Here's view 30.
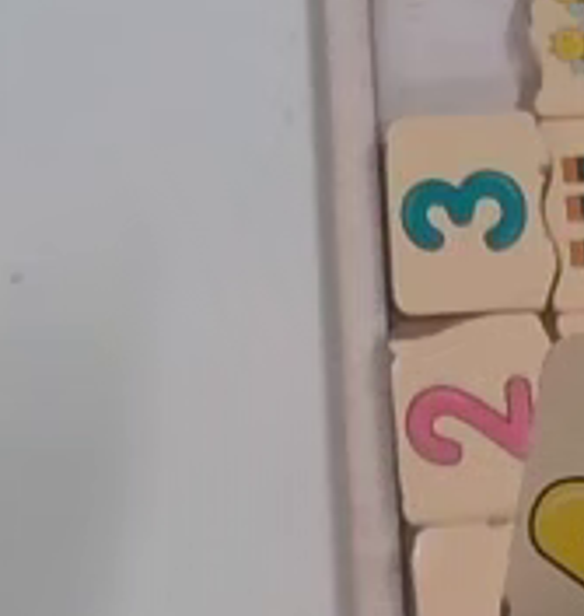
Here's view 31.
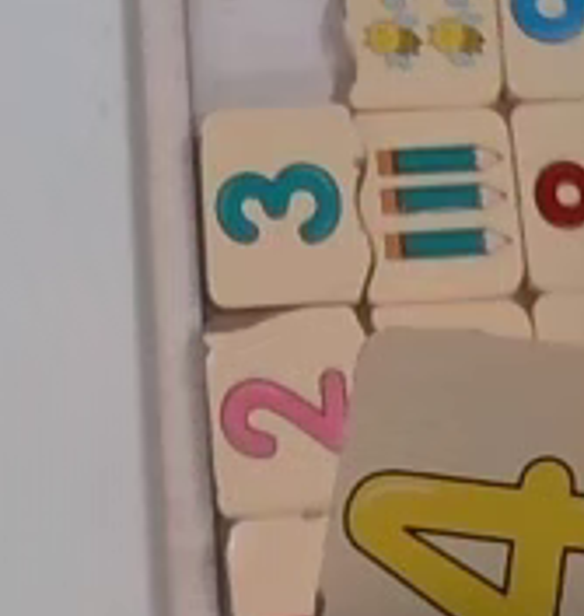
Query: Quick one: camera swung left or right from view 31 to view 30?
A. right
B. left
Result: B
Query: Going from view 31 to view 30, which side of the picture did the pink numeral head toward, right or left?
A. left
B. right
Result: B
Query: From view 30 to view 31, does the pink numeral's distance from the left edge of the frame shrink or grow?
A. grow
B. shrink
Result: B
